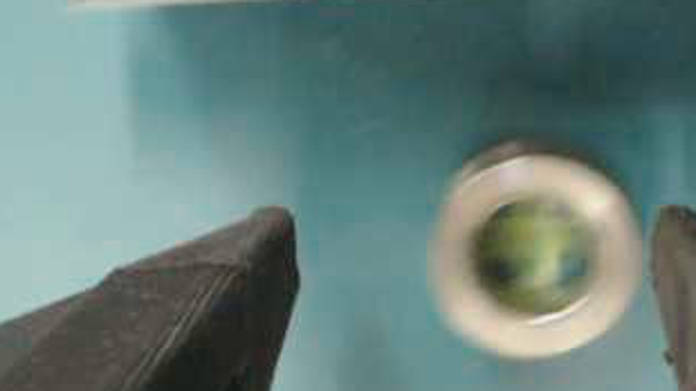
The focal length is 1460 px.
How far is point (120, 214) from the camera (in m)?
0.18
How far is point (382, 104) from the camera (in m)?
0.17
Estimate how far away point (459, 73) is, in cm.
17.4
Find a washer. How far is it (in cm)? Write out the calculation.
Position in the image: (537, 250)
Endpoints: (436, 227), (639, 285)
Span in the image = √((639 - 436)² + (285 - 227)²) = 211 px
True span ≈ 2.5 cm
Depth = focal length × true span / span in the image = 1460 × 2.5 / 211 = 17.3 cm
